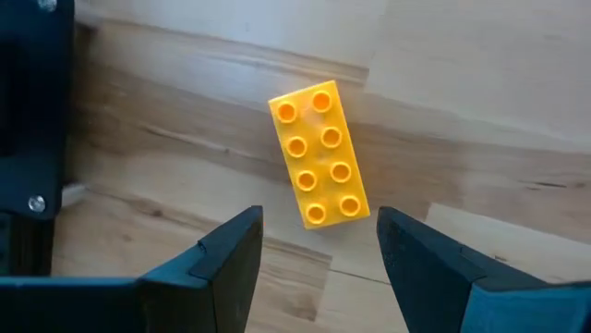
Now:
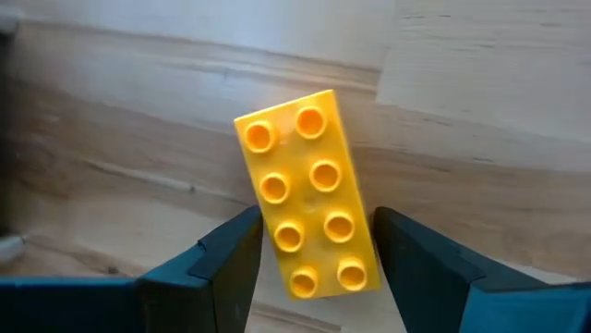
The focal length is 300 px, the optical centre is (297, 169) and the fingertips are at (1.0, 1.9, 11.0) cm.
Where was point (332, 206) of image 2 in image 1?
[336, 157]
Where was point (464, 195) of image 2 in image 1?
[422, 159]
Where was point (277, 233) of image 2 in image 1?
[298, 178]
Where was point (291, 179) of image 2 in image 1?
[308, 141]
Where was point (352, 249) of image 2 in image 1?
[349, 187]
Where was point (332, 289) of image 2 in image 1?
[336, 217]
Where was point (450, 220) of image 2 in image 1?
[412, 176]
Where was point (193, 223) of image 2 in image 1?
[225, 177]
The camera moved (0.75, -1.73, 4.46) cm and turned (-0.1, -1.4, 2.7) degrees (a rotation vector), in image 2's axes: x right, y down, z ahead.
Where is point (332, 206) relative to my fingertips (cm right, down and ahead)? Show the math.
In image 1: (336, 157)
Lens distortion: small
Corrected for the turn = (336, 157) rotated by (0.1, 1.4, -2.7) degrees = (343, 154)
Shift in y = 154 - 206 = -52 px
Pixels from centre = 154 - 169 = -15 px
Depth = (focal length * move down - pixels from centre * move ahead) / shift = (300 * (-1.73) - (-15) * 4.46) / (-52) = (-519 - (-66.9)) / (-52) = -452.1 / (-52) = 8.7 cm
Right of the camera = (x - centre x) * depth / focal length = (332 - 297) * 8.7 / 300 = 1.0 cm
Down from the camera = (y - centre y) * depth / focal length = (206 - 169) * 8.7 / 300 = 1.1 cm
From the fingertips = (right, down, depth) - fingertips = (1.0, 1.1, 8.7) - (1.0, 1.9, 11.0) = (0.0, -0.8, -2.3) cm
Between the fingers? maybe
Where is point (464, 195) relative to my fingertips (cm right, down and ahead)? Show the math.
In image 1: (422, 159)
Lens distortion: small
Corrected for the turn = (422, 159) rotated by (0.1, 1.4, -2.7) degrees = (430, 152)
Shift in y = 152 - 195 = -43 px
Pixels from centre = 152 - 169 = -17 px
Depth = (focal length * move down - pixels from centre * move ahead) / shift = (300 * (-1.73) - (-17) * 4.46) / (-43) = (-519 - (-75.82)) / (-43) = -443.18 / (-43) = 10.3 cm
Right of the camera = (x - centre x) * depth / focal length = (464 - 297) * 10.3 / 300 = 5.7 cm
Down from the camera = (y - centre y) * depth / focal length = (195 - 169) * 10.3 / 300 = 0.9 cm
From the fingertips = (right, down, depth) - fingertips = (5.7, 0.9, 10.3) - (1.0, 1.9, 11.0) = (4.7, -1.0, -0.7) cm
Between the fingers? maybe
